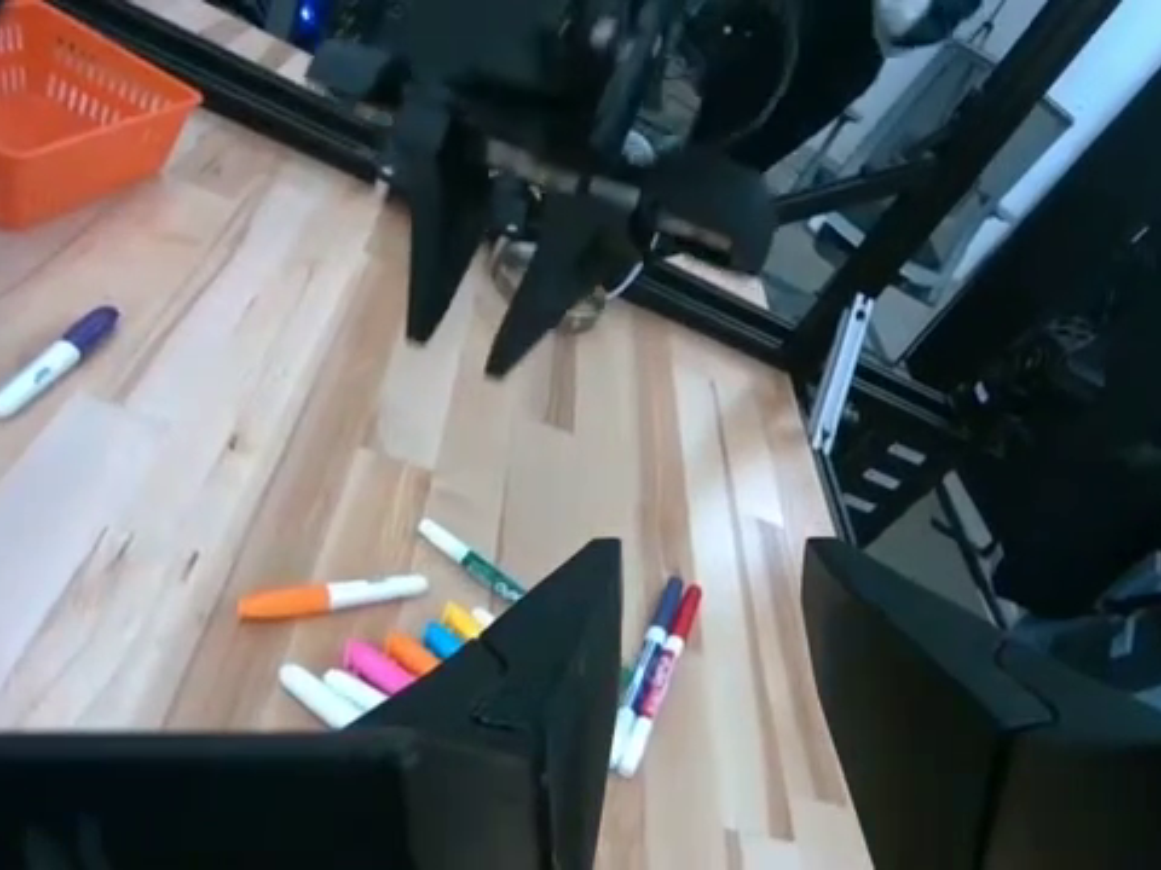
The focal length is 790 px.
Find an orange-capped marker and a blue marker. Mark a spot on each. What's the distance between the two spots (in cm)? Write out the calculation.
Orange-capped marker: pixel (291, 602), depth ≈ 34.7 cm
Blue marker: pixel (88, 334), depth ≈ 38.7 cm
Difference across the image ≈ 17.4 cm
Depth difference = 38.7 − 34.7 = 4.0 cm
Total distance = √(difference across the image² + depth difference²) = √(17.4² + 4.0²) = 17.9 cm
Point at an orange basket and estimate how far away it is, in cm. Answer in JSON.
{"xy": [59, 119], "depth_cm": 50.1}
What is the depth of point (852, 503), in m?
0.89
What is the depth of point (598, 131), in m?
0.27
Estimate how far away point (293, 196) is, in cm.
57.3
